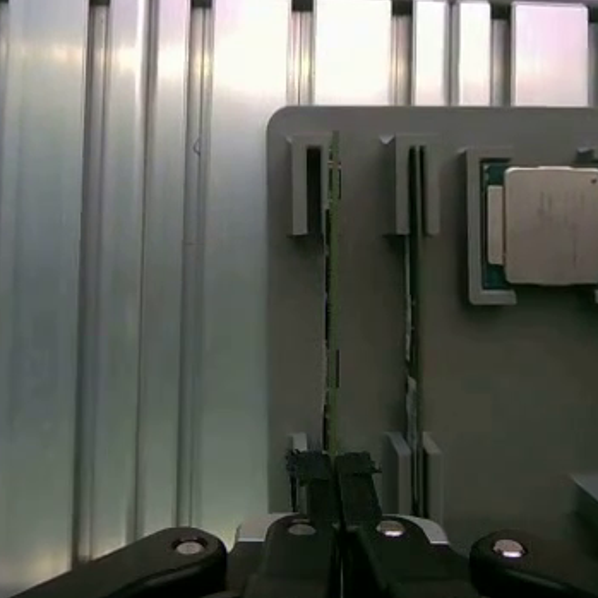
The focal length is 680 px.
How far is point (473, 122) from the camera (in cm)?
26.0
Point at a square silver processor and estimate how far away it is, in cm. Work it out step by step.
Location: (552, 228)
Edges: (550, 167), (550, 285)
Size in pixels = 285 - 167 = 118 px
True size ≈ 4.3 cm
Depth = focal length × true size / size in pixels = 680 × 4.3 / 118 = 24.8 cm
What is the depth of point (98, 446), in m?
0.258
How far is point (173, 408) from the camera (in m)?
0.259
